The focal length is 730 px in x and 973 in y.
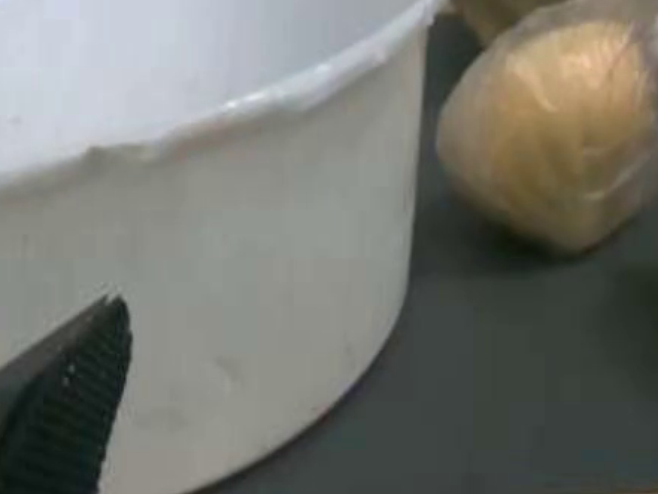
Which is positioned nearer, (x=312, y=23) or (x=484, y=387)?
(x=484, y=387)

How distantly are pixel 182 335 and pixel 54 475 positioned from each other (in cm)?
10.0

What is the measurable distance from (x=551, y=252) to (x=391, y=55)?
12.2cm

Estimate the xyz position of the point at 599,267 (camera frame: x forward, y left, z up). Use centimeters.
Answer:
(26.8, -10.2, -0.6)

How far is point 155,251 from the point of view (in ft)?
0.568

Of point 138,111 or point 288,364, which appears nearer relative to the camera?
point 288,364

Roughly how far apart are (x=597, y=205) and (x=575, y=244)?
16 millimetres

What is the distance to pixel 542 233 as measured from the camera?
0.887ft

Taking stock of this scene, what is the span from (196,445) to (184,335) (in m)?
0.035

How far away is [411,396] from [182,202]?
0.328 ft

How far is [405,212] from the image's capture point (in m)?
0.239

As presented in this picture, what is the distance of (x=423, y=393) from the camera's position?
23.5 centimetres

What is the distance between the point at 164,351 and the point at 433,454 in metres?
0.082

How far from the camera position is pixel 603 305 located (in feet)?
0.823

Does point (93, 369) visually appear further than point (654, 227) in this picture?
No

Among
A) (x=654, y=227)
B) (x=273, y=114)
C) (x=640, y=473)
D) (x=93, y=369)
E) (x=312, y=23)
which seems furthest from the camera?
(x=312, y=23)

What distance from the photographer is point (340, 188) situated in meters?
0.196

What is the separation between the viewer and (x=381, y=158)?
208 mm

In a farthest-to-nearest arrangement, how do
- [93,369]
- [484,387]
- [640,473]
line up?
[484,387]
[640,473]
[93,369]

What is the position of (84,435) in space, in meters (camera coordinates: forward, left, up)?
(0.098, 0.032, -0.019)

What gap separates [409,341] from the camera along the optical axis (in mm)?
255

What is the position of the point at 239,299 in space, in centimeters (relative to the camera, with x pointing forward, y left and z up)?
(19.1, 2.3, -1.0)

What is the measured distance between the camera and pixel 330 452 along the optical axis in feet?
0.734
